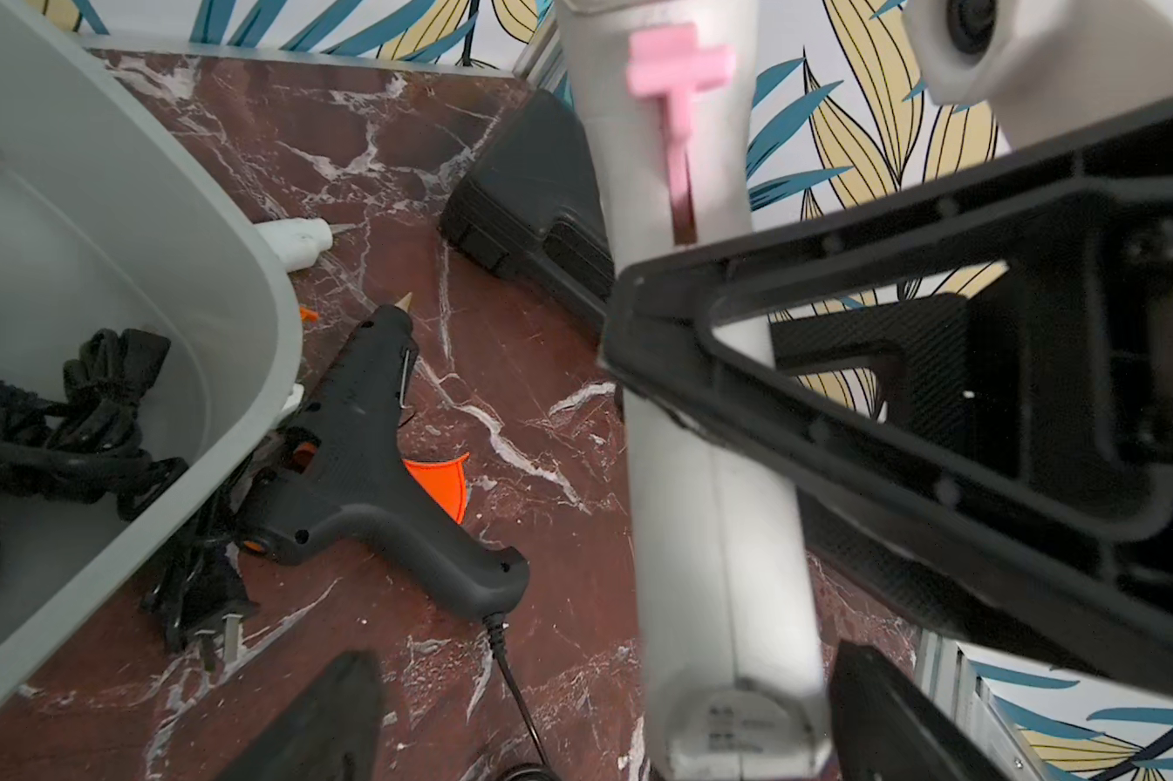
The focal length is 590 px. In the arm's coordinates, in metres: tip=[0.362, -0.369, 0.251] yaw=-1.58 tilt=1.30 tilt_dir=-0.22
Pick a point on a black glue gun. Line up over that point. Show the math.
Black glue gun: at (359, 469)
Going straight down, the gripper lands at: (606, 670)
Gap right in the image ~ -0.006 m
Gap up in the image ~ 0.129 m
Image right, in the arm's axes = (cos(yaw), sin(yaw)) = (cos(-1.58), sin(-1.58)) = (-0.009, -1.000)
Image up, in the arm's axes = (-sin(yaw), cos(yaw)) = (1.000, -0.009)
Move = gap right * image right + gap up * image up = -0.006 * (-0.009, -1.000) + 0.129 * (1.000, -0.009) = (0.129, 0.005) m
Goal = tip + move = (0.362, -0.369) + (0.129, 0.005) = (0.491, -0.364) m
Distance to move = sqrt(0.129**2 + 0.005**2) = 0.129 m
Lined up before moving (within 0.02 m)? 0.129 >= 0.02, so no
